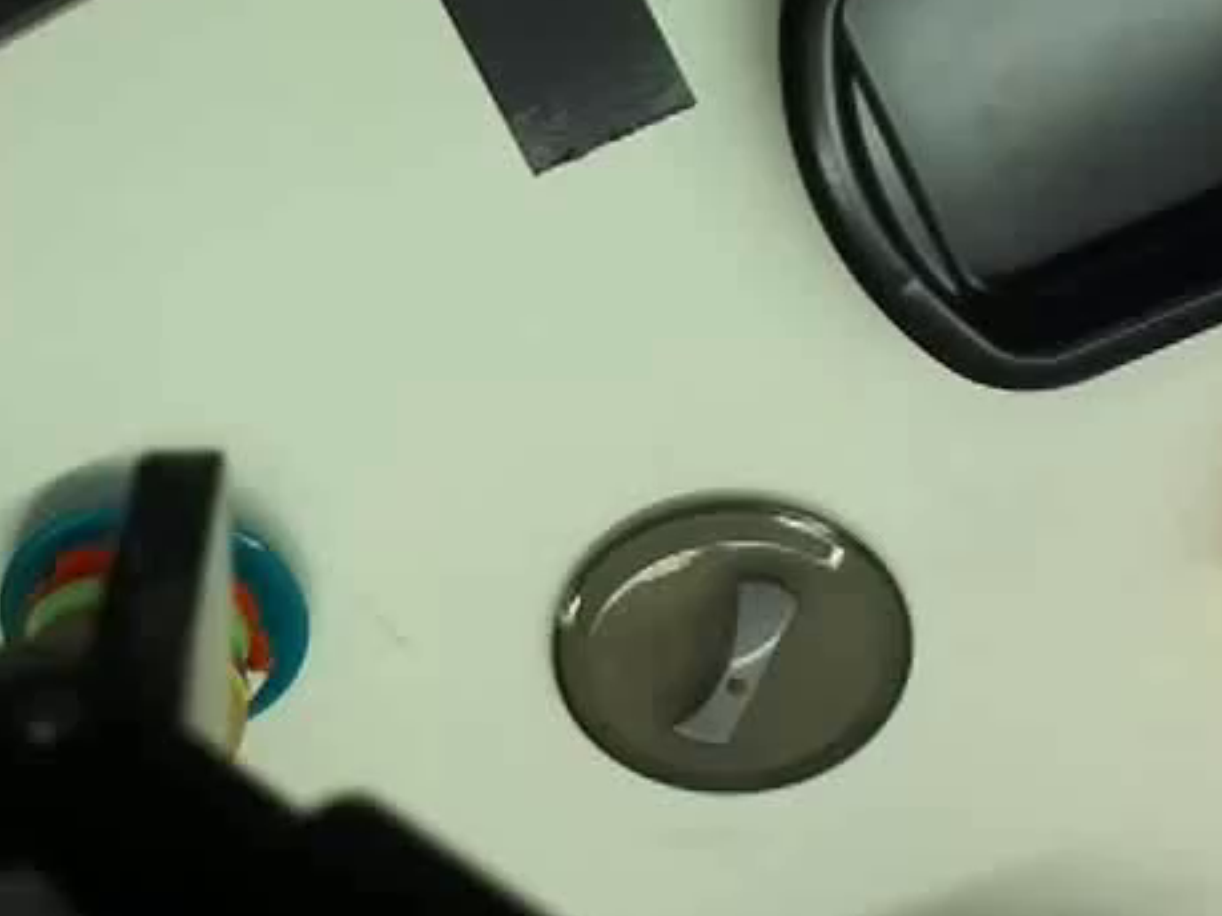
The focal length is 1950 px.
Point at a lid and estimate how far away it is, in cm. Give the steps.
Location: (728, 616)
Edges: (555, 644), (909, 644)
Size in the image = 909 − 555 = 354 px
True size ≈ 11.2 cm
Distance from the camera = focal length × true size / size in the image = 1950 × 11.2 / 354 = 61.7 cm
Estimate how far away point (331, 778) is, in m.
0.67
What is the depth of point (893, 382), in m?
0.58
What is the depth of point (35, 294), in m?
0.59
